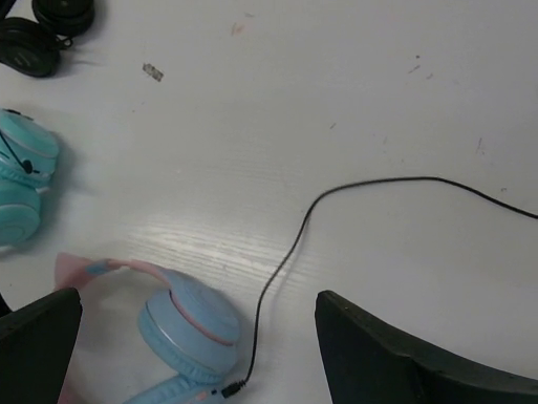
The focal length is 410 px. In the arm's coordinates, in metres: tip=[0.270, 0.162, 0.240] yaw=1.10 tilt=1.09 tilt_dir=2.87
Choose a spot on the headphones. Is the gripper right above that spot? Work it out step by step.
Headphones: pixel (187, 335)
Spot straight below the gripper: (302, 311)
Offset right in the picture ≈ -0.078 m
Offset up in the picture ≈ -0.018 m
Picture right, in the arm's axes = (cos(yaw), sin(yaw)) = (cos(1.10), sin(1.10)) = (0.454, 0.891)
Picture up, in the arm's axes = (-sin(yaw), cos(yaw)) = (-0.891, 0.454)
Move = offset right × picture right + offset up × picture up = -0.078 × (0.454, 0.891) + (-0.018) × (-0.891, 0.454) = (-0.019, -0.078) m
Goal = tip + move = (0.270, 0.162) + (-0.019, -0.078) = (0.251, 0.084) m
Distance to move = √((-0.019)² + (-0.078)²) = 0.080 m
Lined up (within 0.02 m)? 0.080 ≥ 0.02, so no
